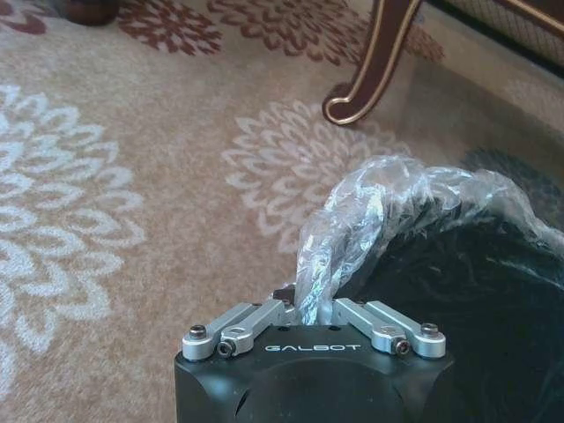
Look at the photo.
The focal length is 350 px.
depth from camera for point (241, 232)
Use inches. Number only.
19.3

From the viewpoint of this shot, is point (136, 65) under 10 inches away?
no

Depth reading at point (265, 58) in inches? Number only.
31.2

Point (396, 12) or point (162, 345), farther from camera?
point (396, 12)

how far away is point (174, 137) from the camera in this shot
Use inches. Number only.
21.7

